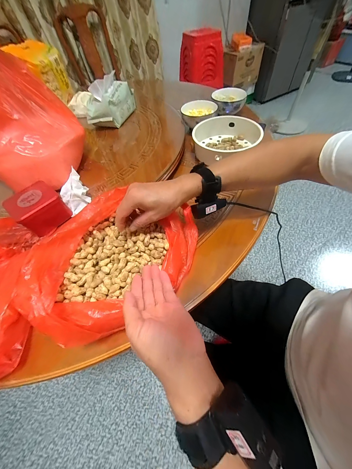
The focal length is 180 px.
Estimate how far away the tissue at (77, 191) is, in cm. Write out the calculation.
Endpoints: (70, 173), (90, 202)
Actual size ≈ 9.0 cm
Apparent size = √((90 − 70)² + (202 − 173)²) = 35 px
Depth = focal length × actual size ÷ apparent size = 180 × 9.0 ÷ 35 = 46.3 cm
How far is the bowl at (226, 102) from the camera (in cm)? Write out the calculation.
Endpoints: (211, 96), (247, 96)
Actual size ≈ 14.2 cm
Apparent size = 247 − 211 = 36 px
Depth = focal length × actual size ÷ apparent size = 180 × 14.2 ÷ 36 = 71.0 cm
